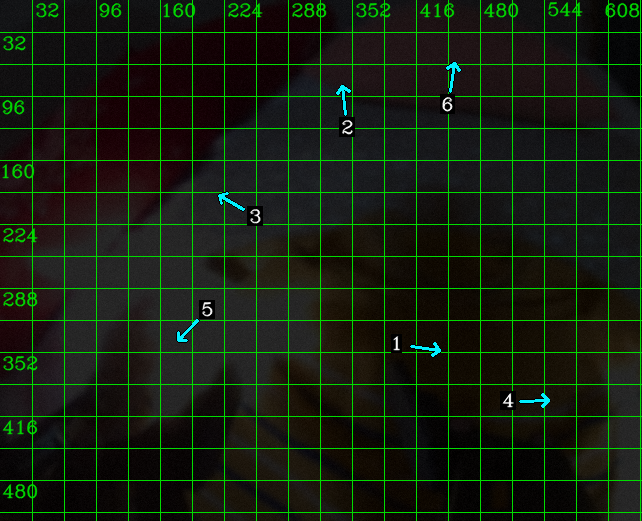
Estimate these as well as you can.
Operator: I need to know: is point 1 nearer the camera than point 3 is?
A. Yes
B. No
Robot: A
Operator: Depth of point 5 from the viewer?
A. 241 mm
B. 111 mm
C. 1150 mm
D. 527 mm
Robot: A
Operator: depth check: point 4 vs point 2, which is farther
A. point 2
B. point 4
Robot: A
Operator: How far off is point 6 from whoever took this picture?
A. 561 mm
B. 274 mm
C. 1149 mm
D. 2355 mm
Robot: B
